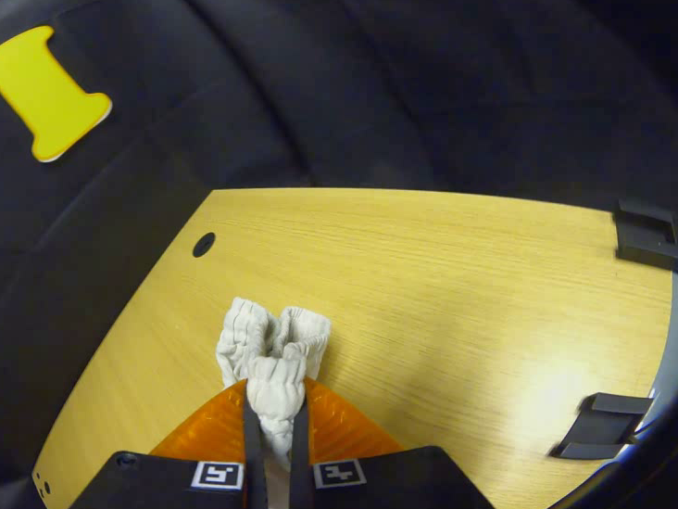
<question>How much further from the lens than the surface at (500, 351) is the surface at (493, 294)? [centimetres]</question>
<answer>Approximately 3.0 cm.</answer>
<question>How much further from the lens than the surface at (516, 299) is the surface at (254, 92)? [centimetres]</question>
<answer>Approximately 34.6 cm.</answer>
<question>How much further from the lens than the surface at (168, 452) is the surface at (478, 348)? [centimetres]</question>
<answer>Approximately 13.6 cm.</answer>
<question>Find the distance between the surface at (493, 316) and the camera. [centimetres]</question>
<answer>Approximately 20.8 cm.</answer>
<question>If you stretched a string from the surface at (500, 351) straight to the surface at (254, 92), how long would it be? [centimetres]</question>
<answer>Approximately 67.6 cm.</answer>
